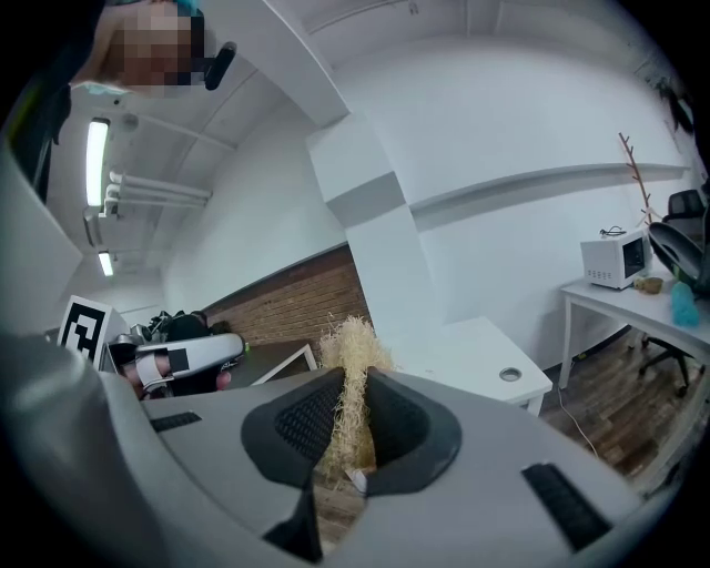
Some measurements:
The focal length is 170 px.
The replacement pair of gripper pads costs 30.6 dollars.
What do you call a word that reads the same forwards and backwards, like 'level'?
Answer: A word like that is called a palindrome.
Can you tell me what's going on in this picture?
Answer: A fisheye view shows a gripper with dark jaws holding a bundle of pale, straw-like strands in a white-walled room with desks and a section of brick wall.
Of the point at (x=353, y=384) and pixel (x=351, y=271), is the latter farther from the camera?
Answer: yes
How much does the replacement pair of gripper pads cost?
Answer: 30.6 dollars
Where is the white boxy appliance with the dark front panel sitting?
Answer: It is on top of a white table on the right side of the room.
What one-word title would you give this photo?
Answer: Grasp
